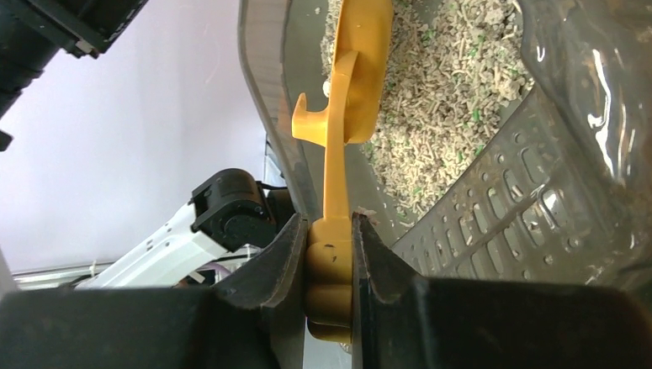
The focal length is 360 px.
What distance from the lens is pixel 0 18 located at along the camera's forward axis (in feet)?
0.796

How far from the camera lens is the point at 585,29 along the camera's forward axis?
3.48 inches

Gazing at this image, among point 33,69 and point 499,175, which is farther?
point 33,69

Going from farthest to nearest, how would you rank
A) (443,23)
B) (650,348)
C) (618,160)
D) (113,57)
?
(113,57) → (443,23) → (618,160) → (650,348)

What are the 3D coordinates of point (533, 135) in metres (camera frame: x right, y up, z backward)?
(0.066, 0.015, -0.113)

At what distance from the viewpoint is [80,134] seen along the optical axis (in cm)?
59.7

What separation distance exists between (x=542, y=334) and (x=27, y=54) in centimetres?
34.9

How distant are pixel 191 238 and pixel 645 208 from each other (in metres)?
0.386

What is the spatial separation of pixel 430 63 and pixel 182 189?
0.583 m

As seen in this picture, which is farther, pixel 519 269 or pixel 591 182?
pixel 519 269

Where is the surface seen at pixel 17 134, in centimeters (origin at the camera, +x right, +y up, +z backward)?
(-48.7, 7.8, -56.5)

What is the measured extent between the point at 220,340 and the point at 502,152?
0.114 metres

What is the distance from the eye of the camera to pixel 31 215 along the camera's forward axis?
0.623 meters

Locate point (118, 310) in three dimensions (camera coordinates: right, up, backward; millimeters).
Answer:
(-20, -12, -34)

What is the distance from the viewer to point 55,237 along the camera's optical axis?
654 mm

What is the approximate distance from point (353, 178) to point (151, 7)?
18.46 inches

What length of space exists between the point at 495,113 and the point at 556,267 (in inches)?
4.72

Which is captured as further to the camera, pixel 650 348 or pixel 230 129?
pixel 230 129

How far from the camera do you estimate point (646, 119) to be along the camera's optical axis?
0.080 m

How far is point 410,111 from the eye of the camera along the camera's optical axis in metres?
0.269

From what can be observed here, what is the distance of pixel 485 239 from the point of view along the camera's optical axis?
5.22 inches

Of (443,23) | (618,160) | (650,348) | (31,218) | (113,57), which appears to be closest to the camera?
(650,348)

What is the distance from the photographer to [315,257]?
0.116 meters
